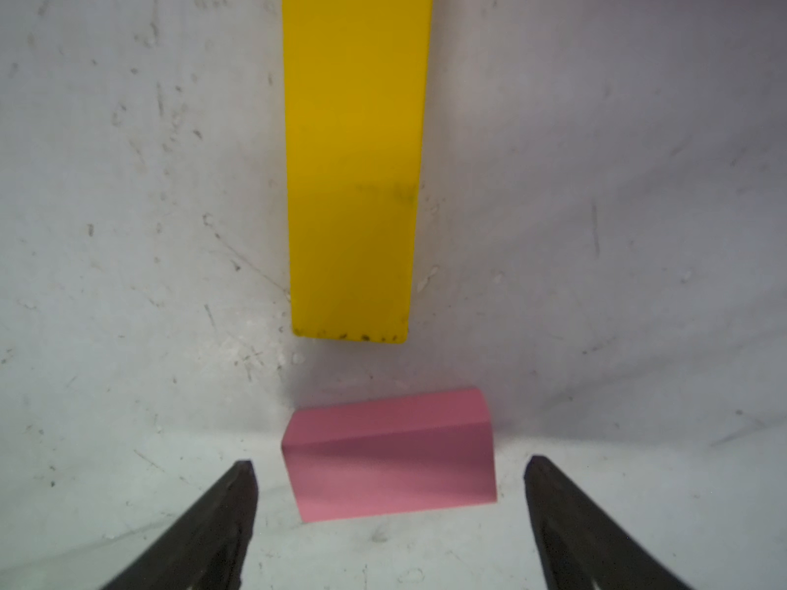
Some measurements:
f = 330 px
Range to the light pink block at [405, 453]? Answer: roughly 3.8 inches
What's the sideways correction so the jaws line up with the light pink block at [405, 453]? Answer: right: 0.2 inches
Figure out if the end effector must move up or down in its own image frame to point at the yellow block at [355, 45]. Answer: up
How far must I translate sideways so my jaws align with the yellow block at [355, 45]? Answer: left: 0.3 inches
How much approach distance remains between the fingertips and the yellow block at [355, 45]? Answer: roughly 0.7 inches
